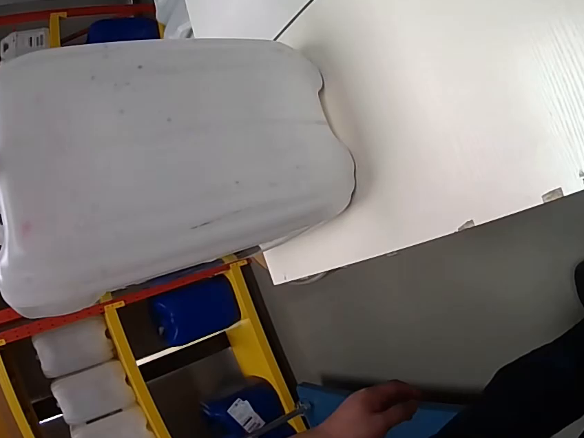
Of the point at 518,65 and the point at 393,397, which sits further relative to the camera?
the point at 393,397

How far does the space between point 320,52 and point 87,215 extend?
0.33m

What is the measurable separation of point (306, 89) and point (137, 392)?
188.2 cm

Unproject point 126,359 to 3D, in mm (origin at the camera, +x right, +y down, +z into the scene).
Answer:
(-794, 654, 1811)

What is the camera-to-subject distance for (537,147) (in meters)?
0.30

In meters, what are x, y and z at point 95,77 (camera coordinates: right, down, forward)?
(-0.170, -0.115, 0.318)

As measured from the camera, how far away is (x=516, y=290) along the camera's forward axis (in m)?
0.96

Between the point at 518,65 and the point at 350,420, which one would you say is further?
the point at 350,420

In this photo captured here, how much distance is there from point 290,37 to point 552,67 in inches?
13.36

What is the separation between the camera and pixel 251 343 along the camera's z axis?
224.6 centimetres

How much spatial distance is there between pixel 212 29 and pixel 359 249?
0.47 m

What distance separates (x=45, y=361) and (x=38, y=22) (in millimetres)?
1892

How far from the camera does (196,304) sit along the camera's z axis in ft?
7.28

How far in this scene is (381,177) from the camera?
1.487 ft

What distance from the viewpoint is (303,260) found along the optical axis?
1.996 feet

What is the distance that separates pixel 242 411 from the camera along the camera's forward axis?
2.03 m

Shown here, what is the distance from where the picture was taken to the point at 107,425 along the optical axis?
66.00 inches

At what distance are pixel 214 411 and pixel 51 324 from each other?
0.95 m

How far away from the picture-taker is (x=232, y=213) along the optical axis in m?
0.36

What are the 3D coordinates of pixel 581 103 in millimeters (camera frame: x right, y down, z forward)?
(220, -89, 262)
